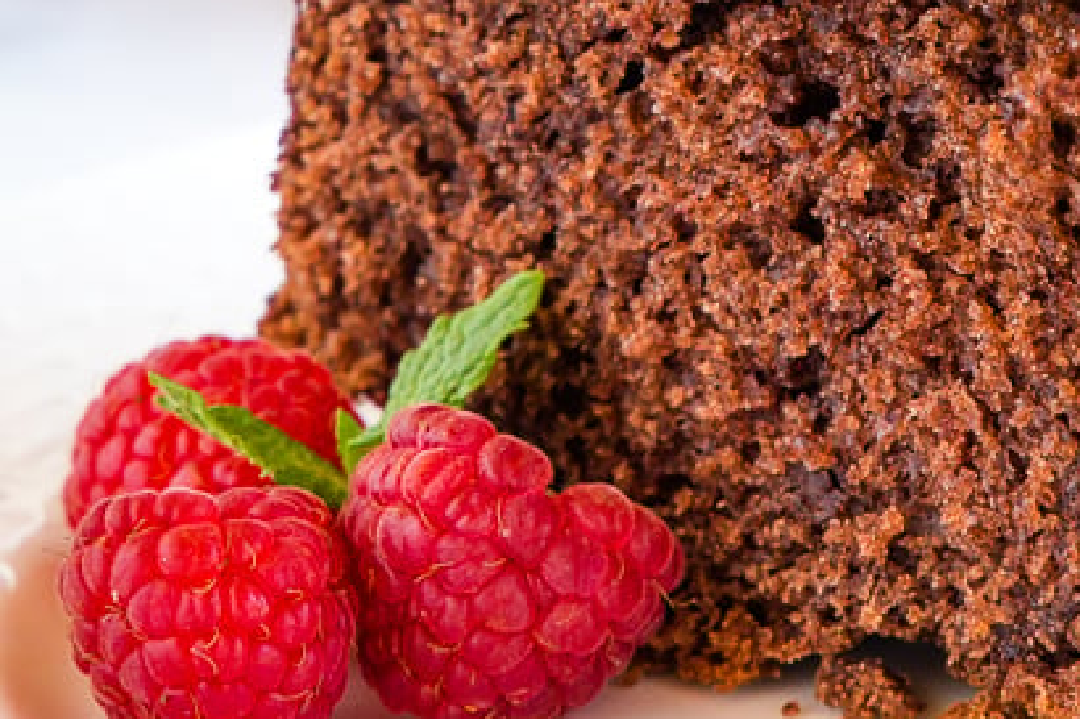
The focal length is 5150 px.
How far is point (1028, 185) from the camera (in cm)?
33.2
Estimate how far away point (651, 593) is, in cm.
34.3
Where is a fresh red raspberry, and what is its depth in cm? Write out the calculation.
Location: (496, 572)
Endpoints: (351, 483), (628, 659)
Apparent span = sqrt((628 - 351)^2 + (659 - 483)^2) = 328 px
True span ≈ 2.1 cm
Depth = focal length * true span / apparent span = 5150 * 2.1 / 328 = 33.0 cm
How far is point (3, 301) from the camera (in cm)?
38.4
